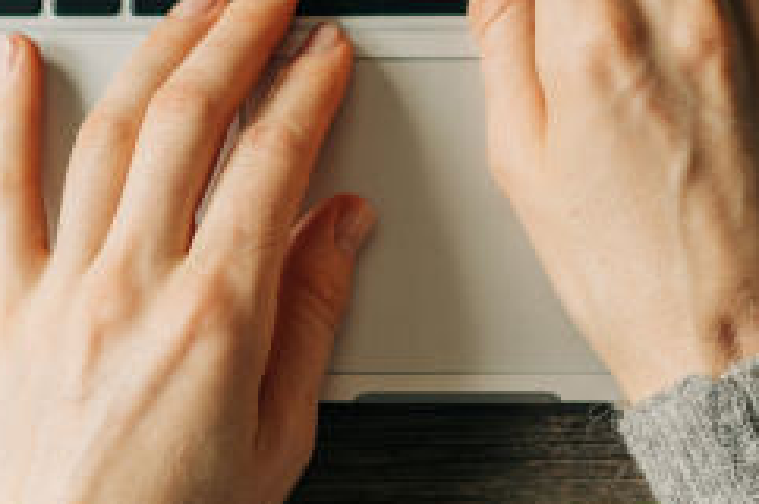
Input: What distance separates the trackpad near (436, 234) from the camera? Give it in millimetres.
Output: 345 mm
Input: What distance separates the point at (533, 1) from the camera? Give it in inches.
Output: 13.6 in
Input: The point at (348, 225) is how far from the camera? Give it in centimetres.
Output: 34.3 cm
